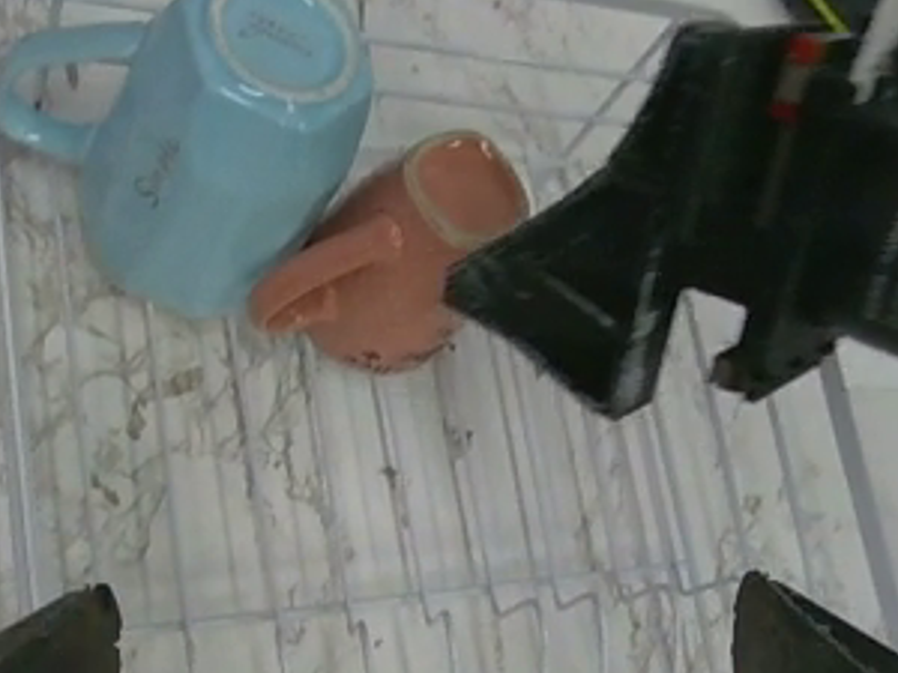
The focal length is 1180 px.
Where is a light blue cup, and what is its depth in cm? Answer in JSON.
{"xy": [217, 163], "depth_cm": 35.6}
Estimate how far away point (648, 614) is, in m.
0.516
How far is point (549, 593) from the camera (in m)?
0.495
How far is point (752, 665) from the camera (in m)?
0.139
